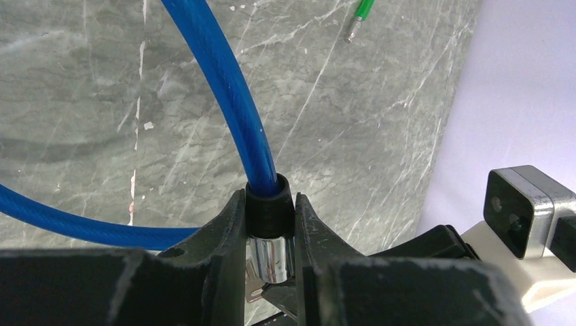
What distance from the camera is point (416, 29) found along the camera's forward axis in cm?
44.2

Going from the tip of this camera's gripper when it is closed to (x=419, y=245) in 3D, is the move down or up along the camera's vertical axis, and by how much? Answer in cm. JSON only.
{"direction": "down", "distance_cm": 3.4}

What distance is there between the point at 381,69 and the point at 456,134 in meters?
0.337

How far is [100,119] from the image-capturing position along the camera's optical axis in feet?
0.687

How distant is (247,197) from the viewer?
12.1cm

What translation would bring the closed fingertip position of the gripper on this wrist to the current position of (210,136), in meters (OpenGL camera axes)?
(-0.065, 0.043, -0.121)

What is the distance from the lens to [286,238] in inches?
3.46

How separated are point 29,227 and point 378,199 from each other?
1.503 ft

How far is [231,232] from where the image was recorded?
0.092 metres

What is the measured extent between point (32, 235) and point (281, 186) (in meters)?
0.196

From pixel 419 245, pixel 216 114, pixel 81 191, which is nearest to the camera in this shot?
pixel 419 245

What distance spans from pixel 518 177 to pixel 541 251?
0.135ft

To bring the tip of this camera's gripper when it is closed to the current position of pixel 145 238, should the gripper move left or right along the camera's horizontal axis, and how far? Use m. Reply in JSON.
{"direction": "left", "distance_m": 0.070}

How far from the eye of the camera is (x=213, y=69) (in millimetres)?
94

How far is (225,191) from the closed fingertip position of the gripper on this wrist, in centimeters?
15.9

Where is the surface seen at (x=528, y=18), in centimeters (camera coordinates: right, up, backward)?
(46.3, 28.0, -55.7)

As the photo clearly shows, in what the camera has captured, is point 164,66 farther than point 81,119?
Yes

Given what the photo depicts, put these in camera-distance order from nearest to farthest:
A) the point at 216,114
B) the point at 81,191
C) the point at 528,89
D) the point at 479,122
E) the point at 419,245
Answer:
the point at 419,245, the point at 81,191, the point at 216,114, the point at 528,89, the point at 479,122

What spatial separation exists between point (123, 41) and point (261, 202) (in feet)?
0.566

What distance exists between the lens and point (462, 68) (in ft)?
1.970

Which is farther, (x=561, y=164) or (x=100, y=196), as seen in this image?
(x=561, y=164)

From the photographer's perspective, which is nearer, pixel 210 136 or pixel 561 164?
pixel 210 136

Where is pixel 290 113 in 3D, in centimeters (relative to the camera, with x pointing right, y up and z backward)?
(0.3, 5.7, -32.5)

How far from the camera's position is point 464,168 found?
25.25 inches

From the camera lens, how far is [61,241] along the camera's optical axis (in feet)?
0.705

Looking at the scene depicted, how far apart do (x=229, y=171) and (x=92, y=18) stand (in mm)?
162

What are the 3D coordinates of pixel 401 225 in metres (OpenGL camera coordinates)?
(0.239, -0.126, -0.610)
